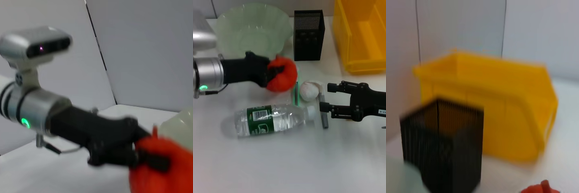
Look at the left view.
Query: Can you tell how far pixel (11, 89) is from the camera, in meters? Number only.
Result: 0.387
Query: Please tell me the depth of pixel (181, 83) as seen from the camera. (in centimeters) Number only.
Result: 66.2
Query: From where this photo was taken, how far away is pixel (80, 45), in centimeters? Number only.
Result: 87.8
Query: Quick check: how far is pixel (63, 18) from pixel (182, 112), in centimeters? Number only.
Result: 48.6
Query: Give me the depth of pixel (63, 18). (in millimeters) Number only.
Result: 848
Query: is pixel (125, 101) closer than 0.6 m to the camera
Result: no
